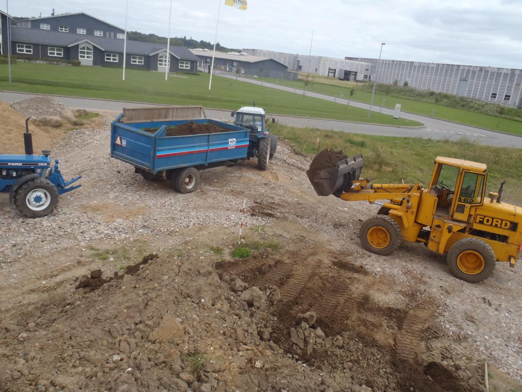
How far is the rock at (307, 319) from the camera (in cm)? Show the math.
Endpoints: (296, 319), (316, 319)
Real size ≈ 33.4 cm
Size in pixels = 316 − 296 = 20 px
Focal length ≈ 440 px
Depth = focal length × real size ÷ size in pixels = 440 × 33.4 ÷ 20 = 734.8 cm
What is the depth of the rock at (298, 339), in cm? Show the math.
Endpoints: (290, 331), (304, 345)
Real size ≈ 30.1 cm
Size in pixels = √((304 − 290)² + (345 − 331)²) = 20 px
Depth = focal length × real size ÷ size in pixels = 440 × 30.1 ÷ 20 = 662.2 cm
